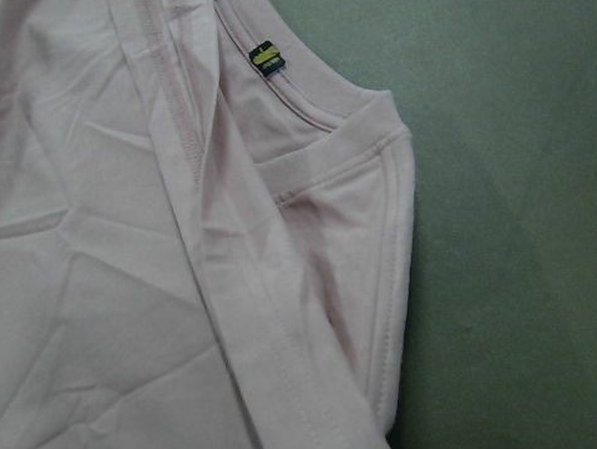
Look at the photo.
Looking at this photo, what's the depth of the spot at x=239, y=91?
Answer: The depth is 0.263 m.
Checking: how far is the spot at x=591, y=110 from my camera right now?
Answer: The camera is 0.233 m from the spot at x=591, y=110.
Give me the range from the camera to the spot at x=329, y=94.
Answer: Its depth is about 0.254 m.
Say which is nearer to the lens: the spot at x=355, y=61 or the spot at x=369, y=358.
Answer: That would be the spot at x=369, y=358.
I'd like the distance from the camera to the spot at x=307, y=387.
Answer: That's 0.184 m.
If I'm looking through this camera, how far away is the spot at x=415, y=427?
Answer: Depth: 0.205 m.
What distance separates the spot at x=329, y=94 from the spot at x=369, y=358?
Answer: About 0.116 m.
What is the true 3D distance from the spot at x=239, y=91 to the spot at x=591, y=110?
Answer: Best guess: 0.145 m.
